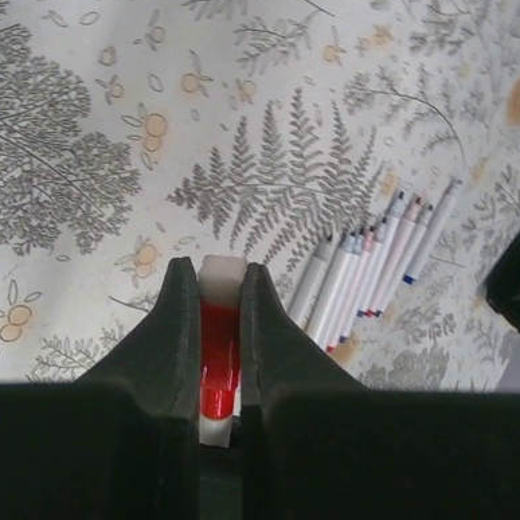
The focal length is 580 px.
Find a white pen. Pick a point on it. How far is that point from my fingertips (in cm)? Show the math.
Where the fingertips would meet: at (226, 277), depth: about 14.9 cm
White pen: at (452, 194), depth: about 42.8 cm
Forward = object depth - fingertip depth = 42.8 - 14.9 = 27.9 cm
Right of the fingertips: about 16.3 cm
Down from the fingertips: about -2.6 cm
Distance = sqrt(forward^2 + right^2 + down^2) = sqrt(27.9^2 + 16.3^2 + (-2.6)^2) = 32.4 cm
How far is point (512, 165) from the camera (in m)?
0.482
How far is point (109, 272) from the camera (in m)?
0.256
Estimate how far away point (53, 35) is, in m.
0.208
